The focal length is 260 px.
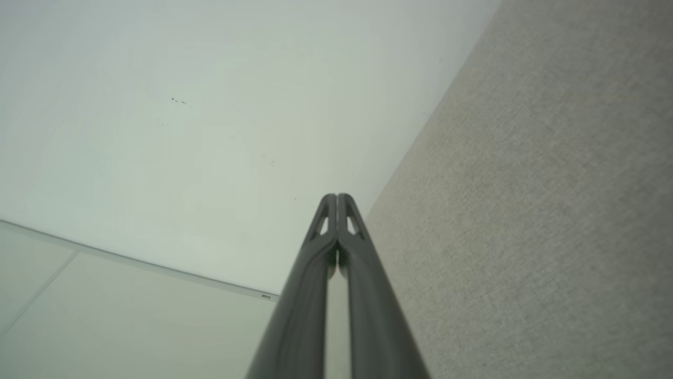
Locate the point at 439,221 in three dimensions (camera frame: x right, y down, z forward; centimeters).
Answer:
(11.5, 3.9, 28.1)

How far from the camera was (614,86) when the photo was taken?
0.15 metres

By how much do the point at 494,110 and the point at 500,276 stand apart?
15.9cm

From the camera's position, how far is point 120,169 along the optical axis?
0.77 meters

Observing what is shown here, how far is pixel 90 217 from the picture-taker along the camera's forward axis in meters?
0.89

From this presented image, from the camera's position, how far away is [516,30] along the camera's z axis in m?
0.26

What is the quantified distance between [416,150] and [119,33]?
26.85 inches

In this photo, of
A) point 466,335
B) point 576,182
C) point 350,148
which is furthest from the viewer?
point 350,148

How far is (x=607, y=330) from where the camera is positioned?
122mm

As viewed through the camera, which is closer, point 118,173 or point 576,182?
point 576,182

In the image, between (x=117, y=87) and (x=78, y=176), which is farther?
(x=78, y=176)

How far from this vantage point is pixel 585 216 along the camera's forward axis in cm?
14.7

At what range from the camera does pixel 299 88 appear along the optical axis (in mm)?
584

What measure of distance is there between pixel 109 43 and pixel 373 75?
1.974ft

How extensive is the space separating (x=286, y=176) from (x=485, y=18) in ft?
1.88

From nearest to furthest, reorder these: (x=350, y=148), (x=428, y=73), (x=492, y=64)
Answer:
(x=492, y=64), (x=428, y=73), (x=350, y=148)

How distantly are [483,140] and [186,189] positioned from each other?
82.5cm

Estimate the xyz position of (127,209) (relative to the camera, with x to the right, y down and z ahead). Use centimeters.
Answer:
(-71.3, 8.4, 86.1)

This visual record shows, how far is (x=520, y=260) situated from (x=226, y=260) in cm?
102.7

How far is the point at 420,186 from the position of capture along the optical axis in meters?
0.35

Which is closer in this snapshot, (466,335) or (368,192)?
(466,335)

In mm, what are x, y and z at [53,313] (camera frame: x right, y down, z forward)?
(-847, 386, 714)

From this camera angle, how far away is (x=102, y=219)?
35.23 inches
